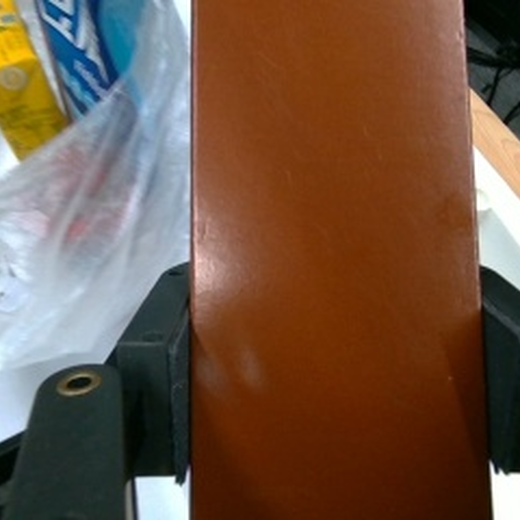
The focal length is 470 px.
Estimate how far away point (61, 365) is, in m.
0.29
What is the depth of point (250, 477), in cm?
7.7
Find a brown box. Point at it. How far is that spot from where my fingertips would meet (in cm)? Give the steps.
Where the fingertips would meet: pixel (320, 296), depth ≈ 11.2 cm
Brown box: pixel (334, 261), depth ≈ 8.0 cm
Ahead = object depth - fingertip depth = 8.0 - 11.2 = -3.2 cm
Right of the fingertips ≈ 0.0 cm
Down from the fingertips ≈ -0.8 cm
Straight-line distance = √(ahead² + right² + down²) = √((-3.2)² + 0.0² + (-0.8)²) = 3.3 cm
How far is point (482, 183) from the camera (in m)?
0.40
